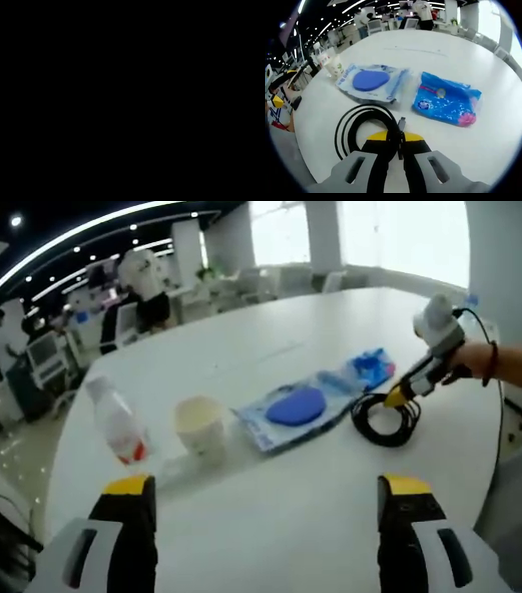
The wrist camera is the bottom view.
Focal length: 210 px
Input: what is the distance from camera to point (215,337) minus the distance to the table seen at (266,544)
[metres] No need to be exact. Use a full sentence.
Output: The offset in depth of point (215,337) relative to the table seen at (266,544) is 0.53 m.
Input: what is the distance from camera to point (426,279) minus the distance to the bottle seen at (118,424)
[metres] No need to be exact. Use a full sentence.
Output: The offset in depth of point (426,279) relative to the bottle seen at (118,424) is 1.26 m.
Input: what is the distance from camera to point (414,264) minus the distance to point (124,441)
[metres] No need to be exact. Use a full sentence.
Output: The offset in depth of point (414,264) relative to point (124,441) is 1.30 m.
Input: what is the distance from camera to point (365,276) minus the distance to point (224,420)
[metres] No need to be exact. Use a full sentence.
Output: The offset in depth of point (365,276) relative to point (224,420) is 1.75 m.
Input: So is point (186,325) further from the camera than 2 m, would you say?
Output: No.
